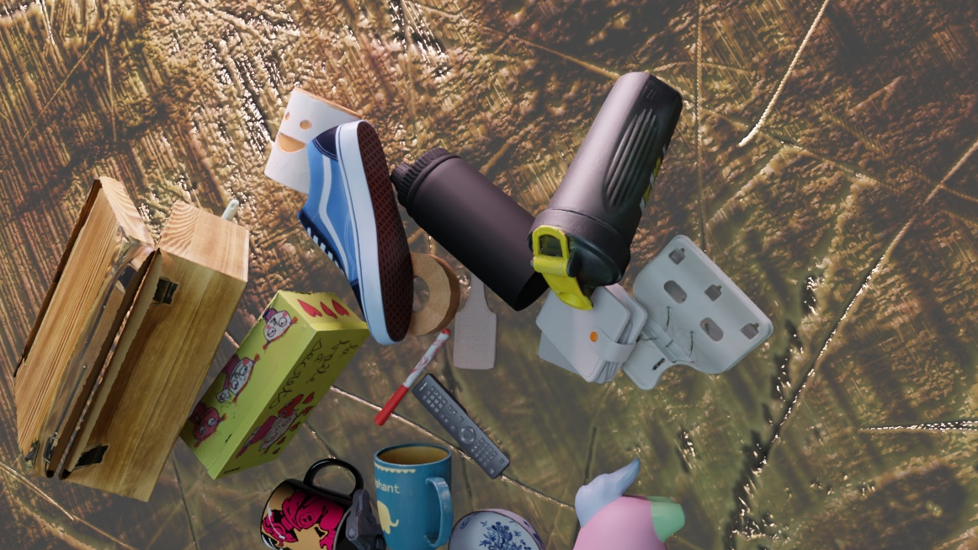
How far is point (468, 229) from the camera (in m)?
0.772
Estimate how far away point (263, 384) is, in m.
0.851
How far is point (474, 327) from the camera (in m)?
0.848
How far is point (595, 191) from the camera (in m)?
0.676
